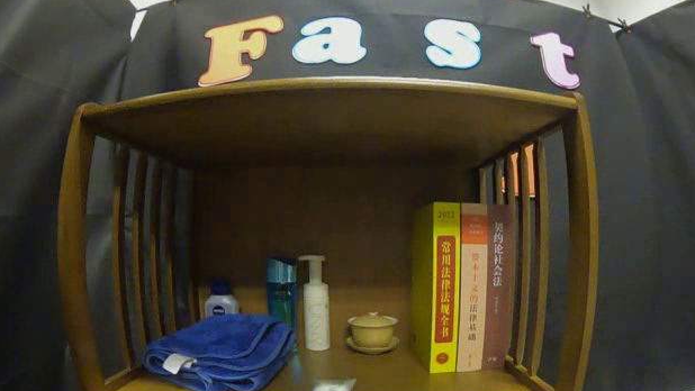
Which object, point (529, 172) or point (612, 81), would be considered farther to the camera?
point (612, 81)

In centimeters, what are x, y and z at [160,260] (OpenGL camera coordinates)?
(-32.5, -11.1, -56.9)

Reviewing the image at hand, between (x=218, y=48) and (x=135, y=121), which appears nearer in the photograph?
(x=135, y=121)

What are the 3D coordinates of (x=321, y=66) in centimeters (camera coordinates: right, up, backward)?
(-9.7, 50.8, -118.8)

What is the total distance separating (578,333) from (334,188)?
52.0cm

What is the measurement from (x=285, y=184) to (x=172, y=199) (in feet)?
0.726

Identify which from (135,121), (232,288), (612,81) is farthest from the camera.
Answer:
(612,81)

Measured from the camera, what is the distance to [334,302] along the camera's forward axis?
0.654 m

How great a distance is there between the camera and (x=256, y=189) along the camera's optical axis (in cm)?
72.4

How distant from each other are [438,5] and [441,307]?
1351 millimetres

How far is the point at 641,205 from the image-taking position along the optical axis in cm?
99.1

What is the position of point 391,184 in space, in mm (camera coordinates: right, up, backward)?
(85, 25, -713)

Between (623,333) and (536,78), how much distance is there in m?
1.072

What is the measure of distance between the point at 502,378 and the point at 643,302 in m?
0.916

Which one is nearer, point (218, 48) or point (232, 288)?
point (232, 288)

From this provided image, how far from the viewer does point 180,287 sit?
0.617 m

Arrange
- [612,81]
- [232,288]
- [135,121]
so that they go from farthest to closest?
[612,81] → [232,288] → [135,121]

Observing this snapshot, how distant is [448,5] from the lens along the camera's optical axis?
4.168ft

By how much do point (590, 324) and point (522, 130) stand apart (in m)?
0.321

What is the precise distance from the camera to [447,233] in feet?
1.709

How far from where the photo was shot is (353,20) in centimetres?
124.9

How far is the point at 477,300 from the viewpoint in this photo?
1.597 feet

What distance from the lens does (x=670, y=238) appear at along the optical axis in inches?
37.28
